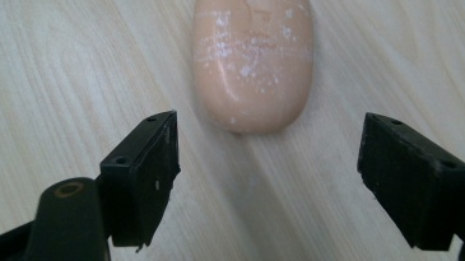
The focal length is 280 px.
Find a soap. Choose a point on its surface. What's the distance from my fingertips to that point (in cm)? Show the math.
Where the fingertips would meet: pixel (263, 124), depth ≈ 11.2 cm
Soap: pixel (252, 14), depth ≈ 12.6 cm
Ahead = object depth − fingertip depth = 12.6 − 11.2 = 1.4 cm
Right of the fingertips ≈ -0.4 cm
Down from the fingertips ≈ -4.9 cm
Distance = √(ahead² + right² + down²) = √(1.4² + (-0.4)² + (-4.9)²) = 5.1 cm
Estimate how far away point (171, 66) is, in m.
0.15
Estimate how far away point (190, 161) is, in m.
0.14
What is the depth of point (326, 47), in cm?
15.4
